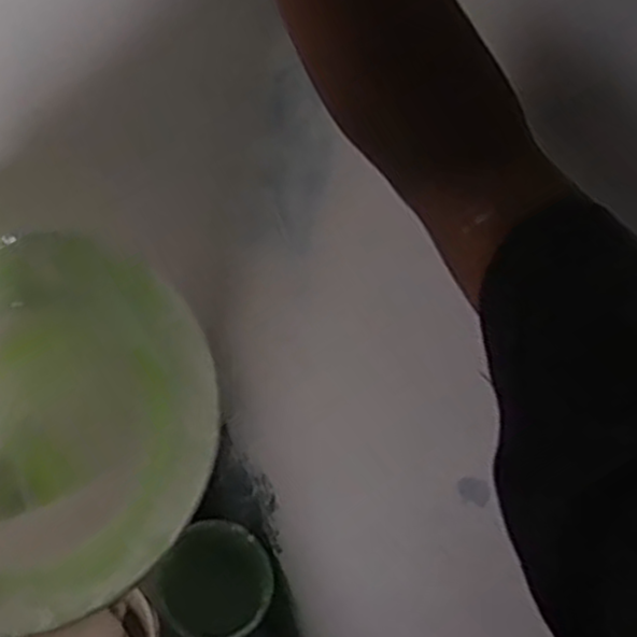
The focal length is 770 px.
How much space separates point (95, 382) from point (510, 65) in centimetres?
30.3

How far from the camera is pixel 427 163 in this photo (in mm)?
361

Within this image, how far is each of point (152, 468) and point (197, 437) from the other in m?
0.030

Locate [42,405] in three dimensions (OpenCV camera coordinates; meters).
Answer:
(-0.164, 0.050, 0.459)

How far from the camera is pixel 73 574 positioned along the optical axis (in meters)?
0.408

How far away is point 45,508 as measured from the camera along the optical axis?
1.421 ft

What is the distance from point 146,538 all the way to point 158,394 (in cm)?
8.0

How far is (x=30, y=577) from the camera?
15.99 inches

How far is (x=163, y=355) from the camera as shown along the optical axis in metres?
0.465

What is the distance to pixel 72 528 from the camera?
42.6 centimetres

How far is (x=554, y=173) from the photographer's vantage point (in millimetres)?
361

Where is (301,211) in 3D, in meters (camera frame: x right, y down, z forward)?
(-0.017, -0.101, 0.714)

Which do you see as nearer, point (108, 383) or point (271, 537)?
point (108, 383)

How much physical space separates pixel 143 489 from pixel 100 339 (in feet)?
0.306

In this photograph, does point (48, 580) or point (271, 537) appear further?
point (271, 537)

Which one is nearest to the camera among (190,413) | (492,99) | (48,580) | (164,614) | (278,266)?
(492,99)

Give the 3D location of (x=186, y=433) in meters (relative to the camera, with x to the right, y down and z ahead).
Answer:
(-0.076, 0.063, 0.446)

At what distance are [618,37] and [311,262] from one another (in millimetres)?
429

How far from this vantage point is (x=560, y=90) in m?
0.405

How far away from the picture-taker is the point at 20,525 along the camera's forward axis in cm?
42.5

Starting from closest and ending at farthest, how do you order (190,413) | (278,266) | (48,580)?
(48,580) → (190,413) → (278,266)

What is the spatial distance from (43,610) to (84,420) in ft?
0.341

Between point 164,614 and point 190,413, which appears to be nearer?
point 190,413
